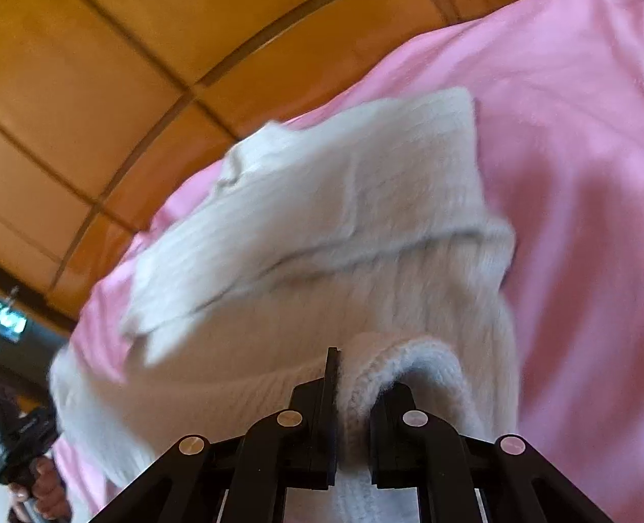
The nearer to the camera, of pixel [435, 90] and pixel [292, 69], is pixel [435, 90].
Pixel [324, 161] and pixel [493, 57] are 20.0 cm apart.
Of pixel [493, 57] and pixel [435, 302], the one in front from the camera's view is pixel [435, 302].
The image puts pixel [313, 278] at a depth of 21.6 cm.
